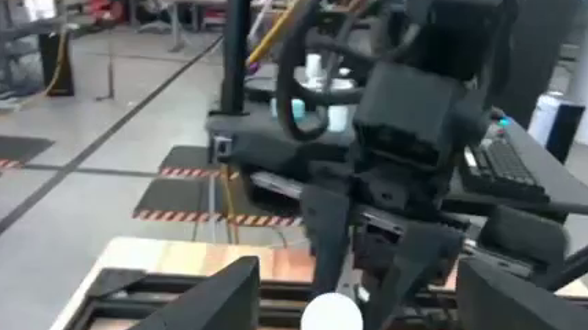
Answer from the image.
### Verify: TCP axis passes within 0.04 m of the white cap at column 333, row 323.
no

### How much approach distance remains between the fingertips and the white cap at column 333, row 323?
That'd be 7.3 cm.

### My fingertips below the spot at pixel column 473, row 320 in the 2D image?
No.

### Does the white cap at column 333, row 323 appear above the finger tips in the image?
No.

